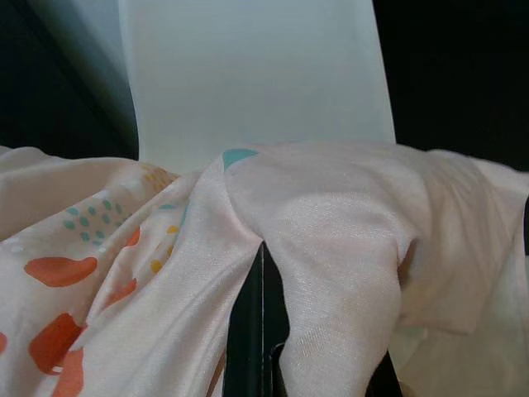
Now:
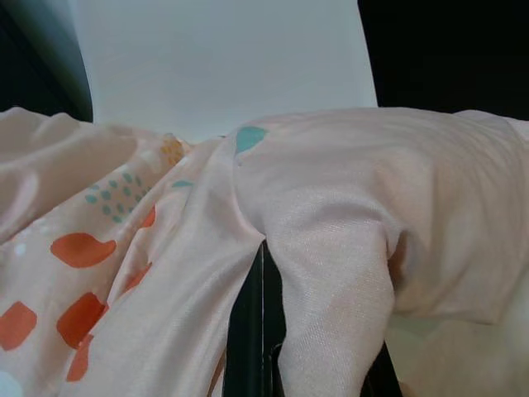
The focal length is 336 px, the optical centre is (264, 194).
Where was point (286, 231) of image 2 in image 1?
moved
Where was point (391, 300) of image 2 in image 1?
on the gripper
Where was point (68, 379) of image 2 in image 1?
out of view
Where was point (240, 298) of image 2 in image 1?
on the gripper
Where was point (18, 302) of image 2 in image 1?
out of view
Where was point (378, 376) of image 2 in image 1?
on the gripper
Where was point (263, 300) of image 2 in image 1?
on the gripper
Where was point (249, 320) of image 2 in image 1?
on the gripper
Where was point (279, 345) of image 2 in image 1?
on the gripper
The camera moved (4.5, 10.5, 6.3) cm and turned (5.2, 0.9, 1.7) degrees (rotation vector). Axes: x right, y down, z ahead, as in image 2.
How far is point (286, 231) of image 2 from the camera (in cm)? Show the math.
In image 1: it moved, so can't triangulate
Estimated depth ≈ 9.1 cm
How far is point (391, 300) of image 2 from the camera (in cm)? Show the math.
In image 1: it moves with the camera, so can't triangulate
Estimated depth ≈ 7.2 cm
